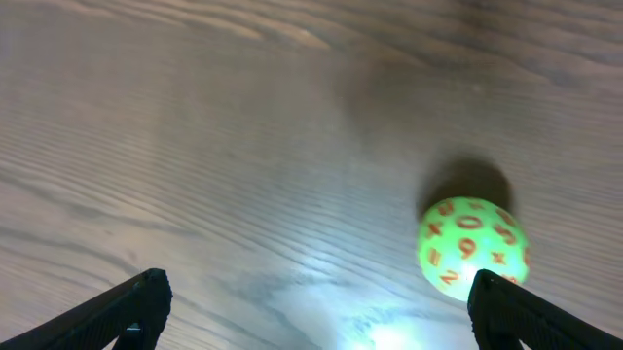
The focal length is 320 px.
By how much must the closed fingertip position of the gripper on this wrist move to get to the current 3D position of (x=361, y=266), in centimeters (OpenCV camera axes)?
(3.9, 4.0, 16.0)

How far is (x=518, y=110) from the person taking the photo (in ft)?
0.736

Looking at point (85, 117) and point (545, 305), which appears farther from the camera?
point (85, 117)

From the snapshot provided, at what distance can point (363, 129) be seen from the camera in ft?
0.820

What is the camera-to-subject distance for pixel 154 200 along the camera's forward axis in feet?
0.975

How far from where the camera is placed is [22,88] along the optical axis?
0.327 meters

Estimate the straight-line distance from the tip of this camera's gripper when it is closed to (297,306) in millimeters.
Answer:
191

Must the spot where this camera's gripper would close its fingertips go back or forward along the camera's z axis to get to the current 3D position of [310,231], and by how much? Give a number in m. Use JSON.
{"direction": "forward", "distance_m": 0.168}

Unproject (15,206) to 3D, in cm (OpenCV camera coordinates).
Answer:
(-32.2, 3.4, 33.7)

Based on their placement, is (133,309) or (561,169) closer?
(133,309)

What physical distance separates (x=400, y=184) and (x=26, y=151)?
38.1 centimetres

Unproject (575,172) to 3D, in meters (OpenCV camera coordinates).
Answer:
(0.182, -0.002, 0.218)

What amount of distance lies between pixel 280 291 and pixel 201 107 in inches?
6.92

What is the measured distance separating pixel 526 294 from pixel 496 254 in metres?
0.110

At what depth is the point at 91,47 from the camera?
305 mm

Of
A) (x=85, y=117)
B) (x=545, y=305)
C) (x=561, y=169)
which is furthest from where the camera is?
(x=85, y=117)

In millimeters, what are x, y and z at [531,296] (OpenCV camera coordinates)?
(52, 29, 75)

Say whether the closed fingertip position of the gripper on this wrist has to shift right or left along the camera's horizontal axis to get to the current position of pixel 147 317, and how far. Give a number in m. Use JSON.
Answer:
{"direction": "left", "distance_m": 0.045}

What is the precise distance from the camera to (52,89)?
0.319 m

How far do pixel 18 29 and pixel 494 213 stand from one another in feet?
1.535

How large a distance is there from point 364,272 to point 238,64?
0.669ft

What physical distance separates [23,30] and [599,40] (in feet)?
1.664

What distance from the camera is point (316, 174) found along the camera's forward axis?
26.0 cm

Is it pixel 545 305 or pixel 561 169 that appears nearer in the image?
pixel 545 305

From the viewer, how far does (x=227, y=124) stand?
0.906 ft

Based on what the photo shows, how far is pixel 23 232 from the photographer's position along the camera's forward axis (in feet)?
1.102

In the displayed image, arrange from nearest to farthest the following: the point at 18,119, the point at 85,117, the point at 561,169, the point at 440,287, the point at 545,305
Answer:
the point at 545,305
the point at 440,287
the point at 561,169
the point at 85,117
the point at 18,119
